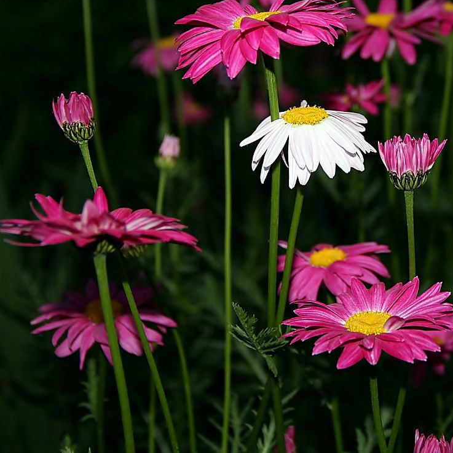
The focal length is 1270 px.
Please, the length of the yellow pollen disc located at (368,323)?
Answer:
1.7 cm
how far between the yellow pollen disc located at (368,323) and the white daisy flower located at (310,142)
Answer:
7.1 cm
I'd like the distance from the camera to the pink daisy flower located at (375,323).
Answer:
47.8 cm
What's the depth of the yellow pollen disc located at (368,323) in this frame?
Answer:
47.8 cm
